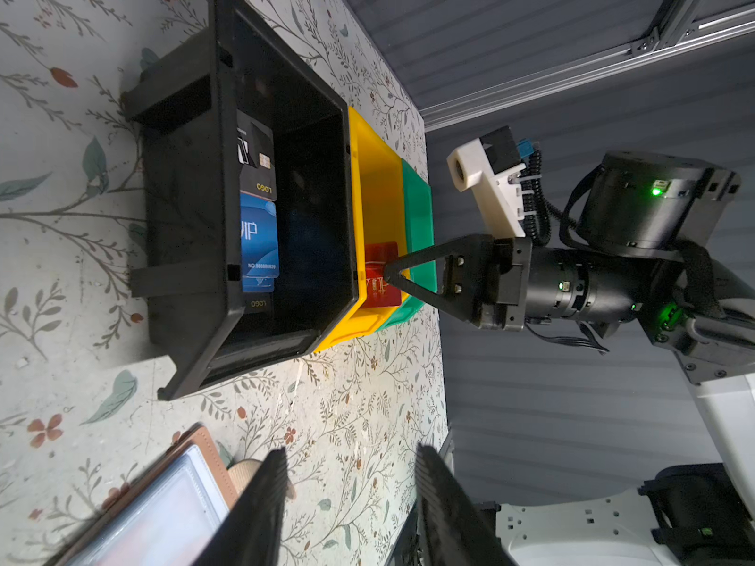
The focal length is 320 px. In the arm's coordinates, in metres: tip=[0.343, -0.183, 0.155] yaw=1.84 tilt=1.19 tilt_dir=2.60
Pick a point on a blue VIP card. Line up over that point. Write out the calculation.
Blue VIP card: at (256, 211)
Where the gripper would land: (111, 422)
Error right in the image ~ 0.063 m
Error up in the image ~ 0.127 m
Image right, in the arm's axes = (cos(yaw), sin(yaw)) = (cos(1.84), sin(1.84)) = (-0.266, 0.964)
Image up, in the arm's axes = (-sin(yaw), cos(yaw)) = (-0.964, -0.266)
Move = error right * image right + error up * image up = 0.063 * (-0.266, 0.964) + 0.127 * (-0.964, -0.266) = (-0.139, 0.027) m
Goal = tip + move = (0.343, -0.183) + (-0.139, 0.027) = (0.204, -0.156) m
Length of the move = sqrt((-0.139)**2 + 0.027**2) = 0.142 m
Lined up already (within 0.02 m)? 0.142 >= 0.02, so no
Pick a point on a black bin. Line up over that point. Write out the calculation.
Black bin: at (187, 323)
Where the gripper would land: (111, 422)
Error right in the image ~ 0.005 m
Error up in the image ~ 0.045 m
Image right, in the arm's axes = (cos(yaw), sin(yaw)) = (cos(1.84), sin(1.84)) = (-0.266, 0.964)
Image up, in the arm's axes = (-sin(yaw), cos(yaw)) = (-0.964, -0.266)
Move = error right * image right + error up * image up = 0.005 * (-0.266, 0.964) + 0.045 * (-0.964, -0.266) = (-0.045, -0.007) m
Goal = tip + move = (0.343, -0.183) + (-0.045, -0.007) = (0.298, -0.190) m
Length of the move = sqrt((-0.045)**2 + (-0.007)**2) = 0.046 m
Lined up already (within 0.02 m)? 0.046 >= 0.02, so no
